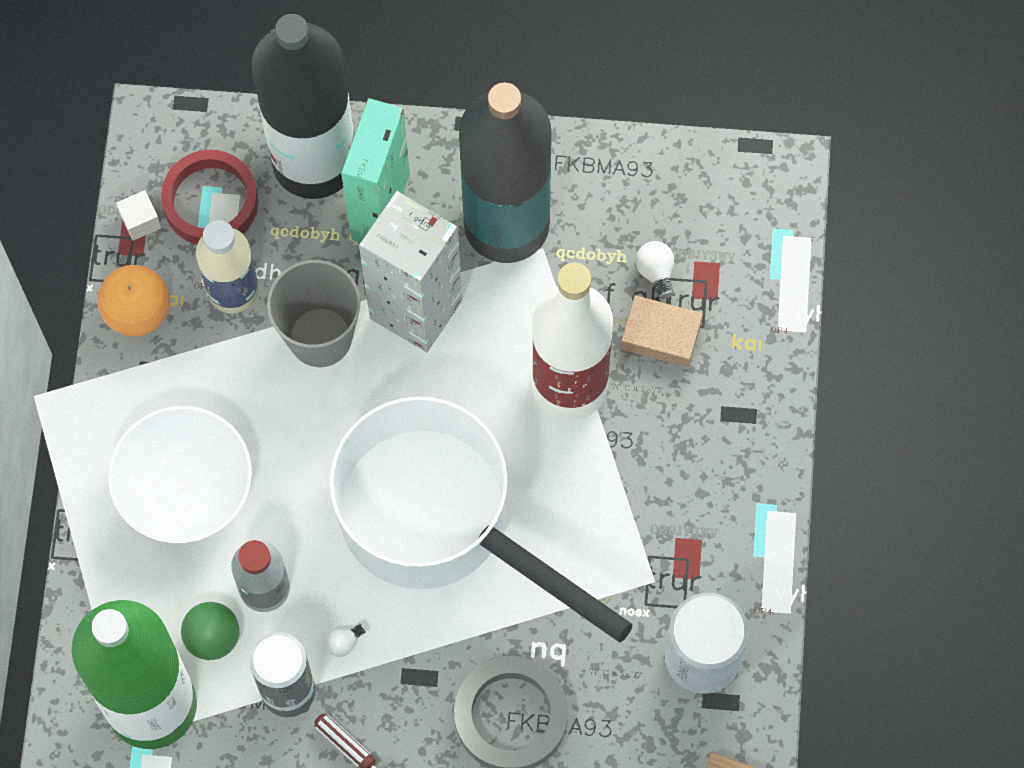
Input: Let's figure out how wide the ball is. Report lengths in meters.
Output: approximately 0.06 meters
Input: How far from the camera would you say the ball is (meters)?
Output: approximately 2.86 meters
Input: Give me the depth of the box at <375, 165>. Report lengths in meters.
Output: approximately 2.88 meters
